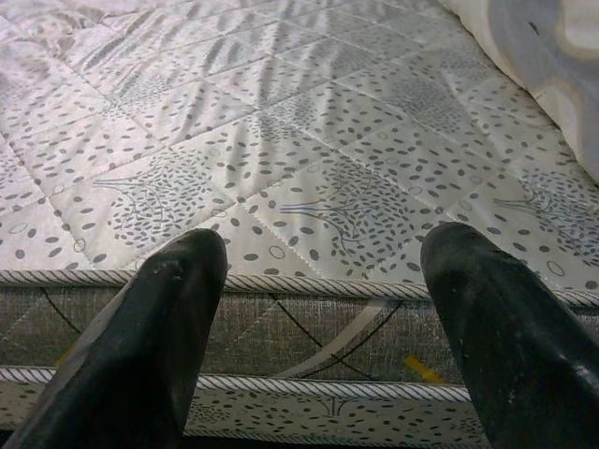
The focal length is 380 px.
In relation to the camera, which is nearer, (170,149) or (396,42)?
(170,149)

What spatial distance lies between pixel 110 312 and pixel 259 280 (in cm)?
16.4

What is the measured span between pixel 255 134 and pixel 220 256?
0.254m

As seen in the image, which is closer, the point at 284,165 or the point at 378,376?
the point at 378,376

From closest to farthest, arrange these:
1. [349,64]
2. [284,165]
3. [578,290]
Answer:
[578,290] → [284,165] → [349,64]

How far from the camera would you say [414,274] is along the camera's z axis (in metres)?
0.232

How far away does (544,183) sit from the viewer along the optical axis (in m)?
0.296

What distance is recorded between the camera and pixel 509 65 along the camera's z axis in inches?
16.79

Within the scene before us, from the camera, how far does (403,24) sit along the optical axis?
54.9 centimetres

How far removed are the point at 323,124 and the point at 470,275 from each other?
0.290 meters

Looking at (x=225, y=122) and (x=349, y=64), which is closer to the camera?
(x=225, y=122)

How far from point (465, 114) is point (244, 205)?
24.3 centimetres

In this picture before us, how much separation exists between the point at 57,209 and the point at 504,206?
32.1 cm

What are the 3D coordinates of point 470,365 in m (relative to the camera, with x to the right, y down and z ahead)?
(0.035, 0.029, 0.078)

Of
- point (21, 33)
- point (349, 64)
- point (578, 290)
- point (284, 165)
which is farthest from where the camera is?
point (21, 33)

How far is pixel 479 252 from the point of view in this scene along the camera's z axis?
0.081 metres

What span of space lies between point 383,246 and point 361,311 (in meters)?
0.046

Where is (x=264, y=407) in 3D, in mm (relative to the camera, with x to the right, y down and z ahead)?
(-26, 131, 271)

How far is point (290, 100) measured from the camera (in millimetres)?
383

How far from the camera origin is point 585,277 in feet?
0.754

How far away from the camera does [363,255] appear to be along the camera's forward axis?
241 mm

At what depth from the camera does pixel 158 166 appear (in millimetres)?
307

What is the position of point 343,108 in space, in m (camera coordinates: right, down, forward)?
(0.040, -0.111, 0.370)
